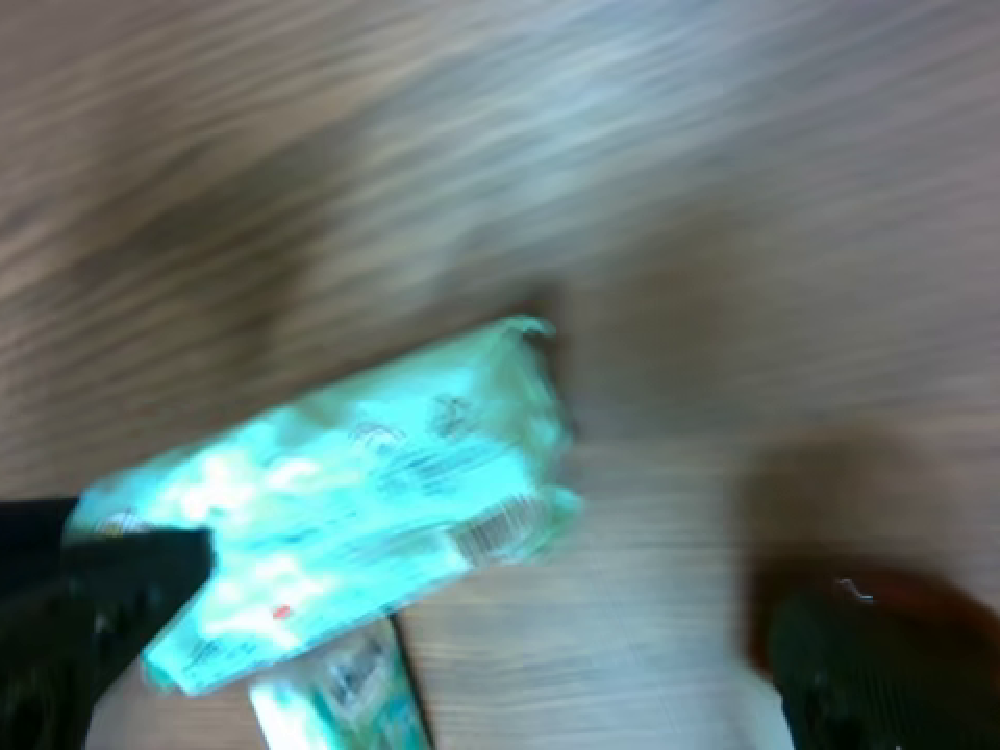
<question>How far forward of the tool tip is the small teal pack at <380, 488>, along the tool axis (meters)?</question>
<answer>Close to 0.058 meters.</answer>
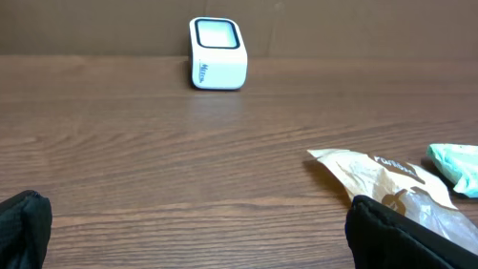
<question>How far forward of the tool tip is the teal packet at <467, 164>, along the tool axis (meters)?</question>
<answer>Close to 0.219 meters.</answer>
